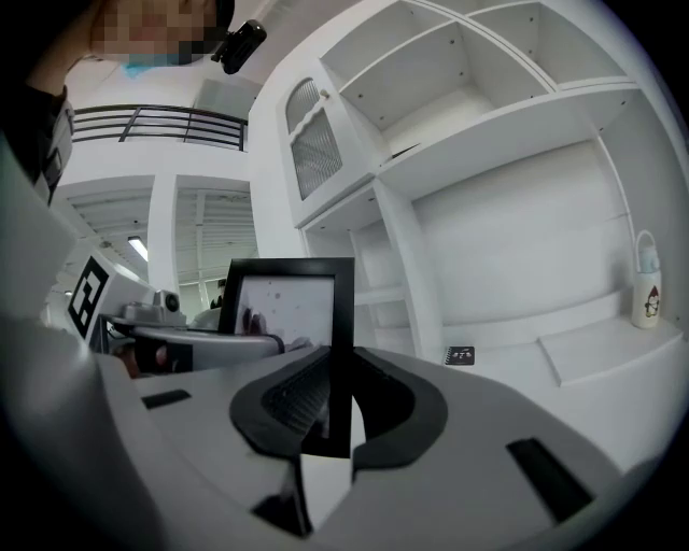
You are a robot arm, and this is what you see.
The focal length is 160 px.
the surface at (236, 359) camera distance: 0.081m
estimated 3D distance, the surface at (339, 256) to the surface at (236, 359): 0.504m
the surface at (300, 238) depth from viewpoint: 0.493m
